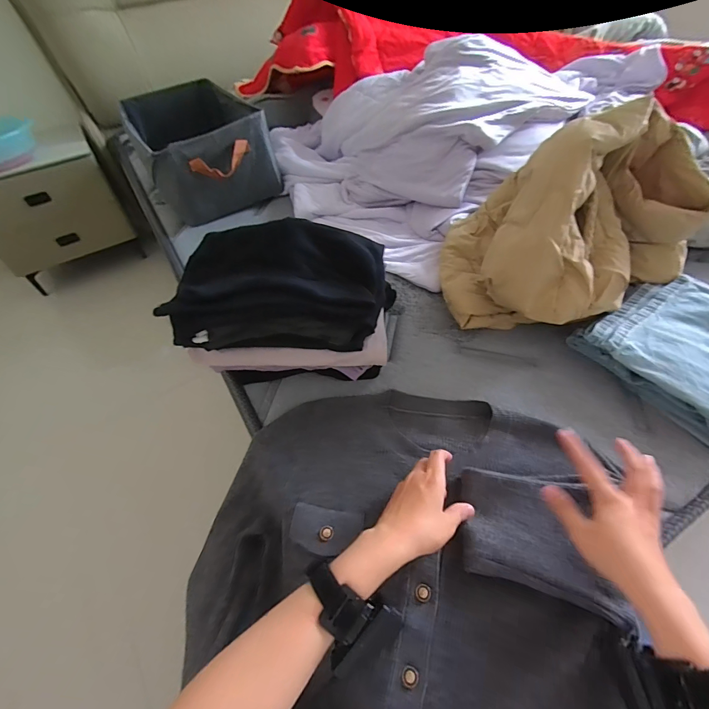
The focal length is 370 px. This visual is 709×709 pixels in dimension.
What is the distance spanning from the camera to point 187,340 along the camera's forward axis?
1.671 feet

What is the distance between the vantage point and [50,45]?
1.26 m

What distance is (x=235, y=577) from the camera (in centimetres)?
45.8

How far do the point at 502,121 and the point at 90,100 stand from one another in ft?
4.90

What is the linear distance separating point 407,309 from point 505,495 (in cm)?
36.6

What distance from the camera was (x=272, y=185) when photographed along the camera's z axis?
975 mm

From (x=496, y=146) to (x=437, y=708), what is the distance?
94.3 cm

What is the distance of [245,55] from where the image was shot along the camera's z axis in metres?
1.72

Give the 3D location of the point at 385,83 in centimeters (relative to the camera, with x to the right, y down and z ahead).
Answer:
(8.2, -71.5, 97.1)

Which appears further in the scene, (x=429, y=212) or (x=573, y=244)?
(x=429, y=212)

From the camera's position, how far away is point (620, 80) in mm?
947

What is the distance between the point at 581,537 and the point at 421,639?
183 millimetres

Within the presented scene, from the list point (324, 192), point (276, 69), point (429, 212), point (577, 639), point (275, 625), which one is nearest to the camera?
point (275, 625)

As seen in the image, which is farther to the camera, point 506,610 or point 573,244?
point 573,244

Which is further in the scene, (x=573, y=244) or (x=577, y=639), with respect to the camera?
(x=573, y=244)

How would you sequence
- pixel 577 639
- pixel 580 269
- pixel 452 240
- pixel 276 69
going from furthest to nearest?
pixel 276 69, pixel 452 240, pixel 580 269, pixel 577 639

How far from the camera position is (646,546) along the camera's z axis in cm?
32.3

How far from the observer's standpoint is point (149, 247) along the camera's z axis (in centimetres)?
171.4

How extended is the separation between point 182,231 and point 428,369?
0.72 metres

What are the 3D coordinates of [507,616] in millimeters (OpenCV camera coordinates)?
(154, 263, 369)

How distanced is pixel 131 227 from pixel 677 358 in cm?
189.7

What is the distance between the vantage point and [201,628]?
1.489 ft

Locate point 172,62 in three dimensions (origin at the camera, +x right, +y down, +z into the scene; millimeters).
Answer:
(-729, -1174, 1476)
